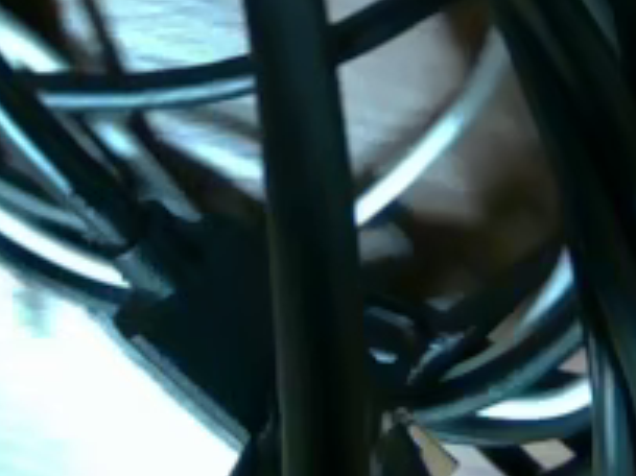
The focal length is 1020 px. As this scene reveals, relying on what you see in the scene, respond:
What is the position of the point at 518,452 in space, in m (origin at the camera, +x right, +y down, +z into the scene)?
(0.029, 0.030, 0.149)

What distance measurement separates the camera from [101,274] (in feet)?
0.475

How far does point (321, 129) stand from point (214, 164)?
2.89 inches

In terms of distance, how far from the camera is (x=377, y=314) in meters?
0.147

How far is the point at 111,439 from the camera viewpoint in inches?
6.79

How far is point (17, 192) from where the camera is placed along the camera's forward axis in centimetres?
13.8

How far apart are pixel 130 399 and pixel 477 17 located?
83 millimetres

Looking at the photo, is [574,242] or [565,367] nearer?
[574,242]

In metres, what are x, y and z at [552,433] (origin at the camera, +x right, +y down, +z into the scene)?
(0.031, 0.026, 0.139)

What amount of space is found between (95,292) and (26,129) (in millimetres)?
32

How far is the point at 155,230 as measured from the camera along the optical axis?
13.7cm

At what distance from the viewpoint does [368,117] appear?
14.3cm

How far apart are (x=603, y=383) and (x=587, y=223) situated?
0.019m

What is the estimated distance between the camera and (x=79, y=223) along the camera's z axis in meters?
0.137

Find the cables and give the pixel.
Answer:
(612,57)

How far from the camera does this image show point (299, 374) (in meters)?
0.076
